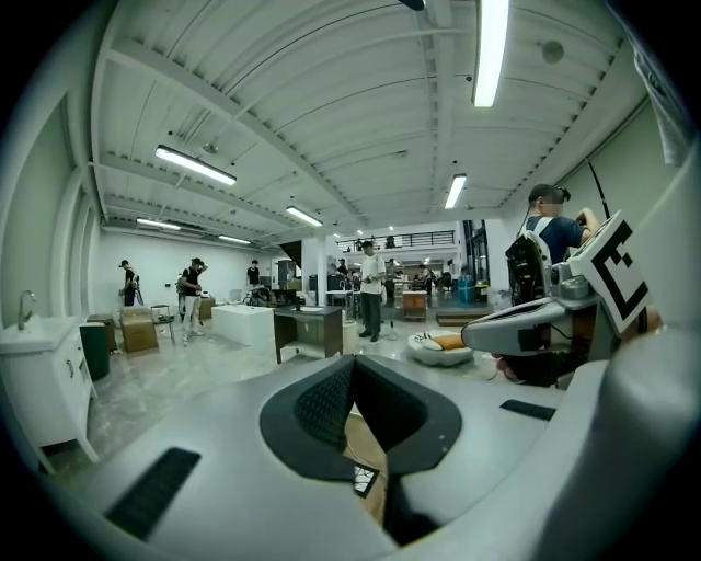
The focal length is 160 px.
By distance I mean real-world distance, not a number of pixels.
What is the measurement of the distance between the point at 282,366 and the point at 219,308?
2.165 metres

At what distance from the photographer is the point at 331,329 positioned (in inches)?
75.60

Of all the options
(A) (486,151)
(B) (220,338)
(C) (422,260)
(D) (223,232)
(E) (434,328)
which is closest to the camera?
(A) (486,151)

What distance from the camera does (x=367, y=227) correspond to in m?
4.792

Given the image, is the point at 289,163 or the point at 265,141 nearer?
the point at 265,141

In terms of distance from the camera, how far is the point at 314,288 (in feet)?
18.171

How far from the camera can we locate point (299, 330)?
94.71 inches

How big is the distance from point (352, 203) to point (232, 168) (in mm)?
2541

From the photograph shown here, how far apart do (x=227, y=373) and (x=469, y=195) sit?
5425 millimetres

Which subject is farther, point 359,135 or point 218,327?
point 218,327

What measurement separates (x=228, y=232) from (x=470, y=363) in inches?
249.93

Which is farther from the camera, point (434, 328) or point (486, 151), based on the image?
point (434, 328)

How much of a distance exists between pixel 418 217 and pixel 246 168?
167.91 inches

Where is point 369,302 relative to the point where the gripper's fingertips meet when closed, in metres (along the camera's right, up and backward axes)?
(0.302, -0.416, -2.872)

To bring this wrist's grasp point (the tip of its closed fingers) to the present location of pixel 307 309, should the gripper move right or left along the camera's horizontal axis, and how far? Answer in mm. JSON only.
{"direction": "left", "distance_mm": 596}

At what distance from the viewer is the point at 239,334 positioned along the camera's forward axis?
2.624 m

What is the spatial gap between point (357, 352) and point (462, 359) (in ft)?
4.976

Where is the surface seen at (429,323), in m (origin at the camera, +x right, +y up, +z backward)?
(1.960, -1.184, -3.899)

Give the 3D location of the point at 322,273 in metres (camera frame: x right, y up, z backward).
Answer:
(-0.964, 0.126, -5.243)

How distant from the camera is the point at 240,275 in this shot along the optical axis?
5.030m

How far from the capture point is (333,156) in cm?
210.8

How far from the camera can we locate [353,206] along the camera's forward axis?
12.618 feet

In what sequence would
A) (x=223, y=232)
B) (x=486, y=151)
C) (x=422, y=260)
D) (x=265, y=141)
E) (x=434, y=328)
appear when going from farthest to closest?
1. (x=422, y=260)
2. (x=223, y=232)
3. (x=434, y=328)
4. (x=486, y=151)
5. (x=265, y=141)

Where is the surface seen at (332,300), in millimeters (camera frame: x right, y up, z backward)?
(-654, -761, -5285)

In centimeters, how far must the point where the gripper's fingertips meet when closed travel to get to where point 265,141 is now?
233.9

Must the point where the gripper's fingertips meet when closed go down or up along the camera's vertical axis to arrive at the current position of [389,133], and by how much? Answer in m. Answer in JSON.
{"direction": "up", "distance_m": 1.872}

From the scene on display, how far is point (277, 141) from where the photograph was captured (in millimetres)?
1607
